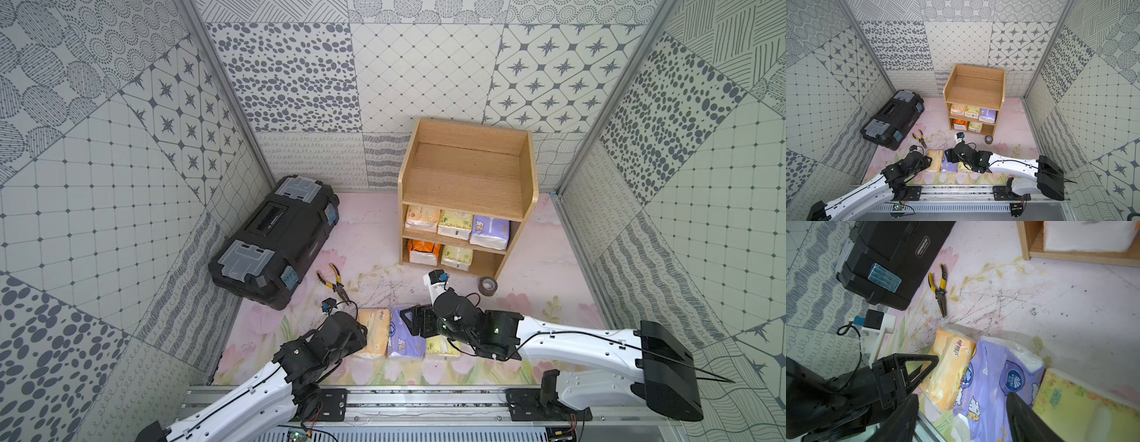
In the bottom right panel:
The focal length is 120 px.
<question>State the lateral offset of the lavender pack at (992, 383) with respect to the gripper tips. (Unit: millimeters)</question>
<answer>44 millimetres to the right.</answer>
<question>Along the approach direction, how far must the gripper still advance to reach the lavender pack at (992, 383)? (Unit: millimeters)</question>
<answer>64 millimetres.</answer>
